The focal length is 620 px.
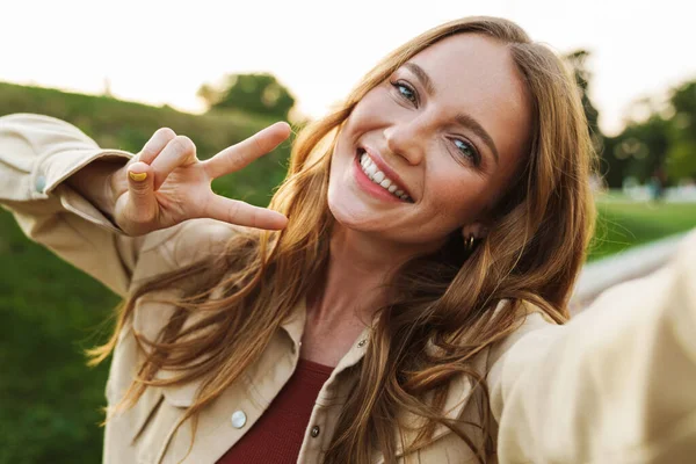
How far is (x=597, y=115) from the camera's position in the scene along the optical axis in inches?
131

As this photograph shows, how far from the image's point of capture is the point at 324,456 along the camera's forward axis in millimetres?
1862

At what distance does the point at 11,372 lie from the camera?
4059mm

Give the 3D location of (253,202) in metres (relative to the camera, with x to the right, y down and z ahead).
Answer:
(-1.10, -0.35, 7.21)

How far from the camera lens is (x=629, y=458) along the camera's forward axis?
0.80m

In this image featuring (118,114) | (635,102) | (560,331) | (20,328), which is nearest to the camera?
(560,331)

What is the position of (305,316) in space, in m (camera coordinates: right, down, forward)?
(-0.15, 0.30, 2.18)

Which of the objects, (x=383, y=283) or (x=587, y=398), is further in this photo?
(x=383, y=283)

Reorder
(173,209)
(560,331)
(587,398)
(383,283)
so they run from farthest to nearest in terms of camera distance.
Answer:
(383,283)
(173,209)
(560,331)
(587,398)

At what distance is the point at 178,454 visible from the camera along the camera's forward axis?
1.99 metres

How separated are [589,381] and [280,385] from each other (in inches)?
50.0

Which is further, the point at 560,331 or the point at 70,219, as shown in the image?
the point at 70,219

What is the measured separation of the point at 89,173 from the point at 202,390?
2.72ft

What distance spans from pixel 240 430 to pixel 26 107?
6.47 meters

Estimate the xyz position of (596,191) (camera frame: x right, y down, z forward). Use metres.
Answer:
(1.06, -0.17, 2.62)

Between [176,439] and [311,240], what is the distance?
0.83 meters

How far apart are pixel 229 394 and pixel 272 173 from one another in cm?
673

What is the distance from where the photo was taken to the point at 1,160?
226cm

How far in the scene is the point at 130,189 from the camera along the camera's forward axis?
182cm

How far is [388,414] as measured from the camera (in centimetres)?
184

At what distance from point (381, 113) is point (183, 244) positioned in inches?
33.7

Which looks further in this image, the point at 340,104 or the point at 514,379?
the point at 340,104

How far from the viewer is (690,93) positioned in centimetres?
5353
